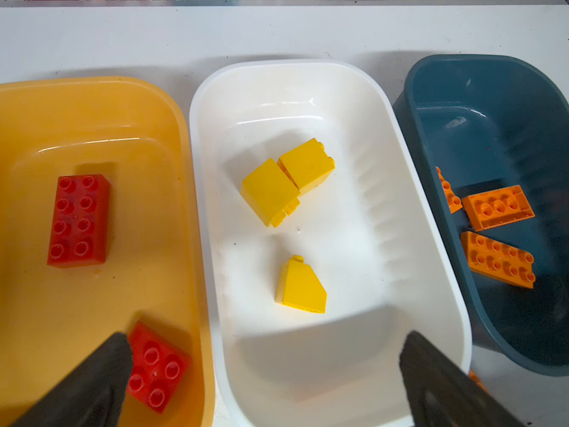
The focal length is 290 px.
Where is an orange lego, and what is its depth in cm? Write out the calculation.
Location: (504, 263)
Edges: (491, 277), (503, 243)
Apparent span = sqrt((503 - 491)^2 + (277 - 243)^2) = 36 px
Physical span ≈ 3.4 cm
Depth = focal length * physical span / apparent span = 290 * 3.4 / 36 = 27.4 cm
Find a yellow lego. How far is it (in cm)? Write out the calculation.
Location: (300, 291)
Edges: (279, 279), (323, 287)
Apparent span = sqrt((323 - 279)^2 + (287 - 279)^2) = 45 px
Physical span ≈ 3.2 cm
Depth = focal length * physical span / apparent span = 290 * 3.2 / 45 = 20.6 cm
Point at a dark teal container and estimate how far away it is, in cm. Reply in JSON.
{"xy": [487, 121], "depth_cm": 32.2}
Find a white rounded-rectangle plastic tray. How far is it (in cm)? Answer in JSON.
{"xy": [309, 375], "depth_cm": 21.5}
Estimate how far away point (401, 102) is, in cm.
25.1
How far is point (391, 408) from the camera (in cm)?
16.6
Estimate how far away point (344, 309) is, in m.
0.236
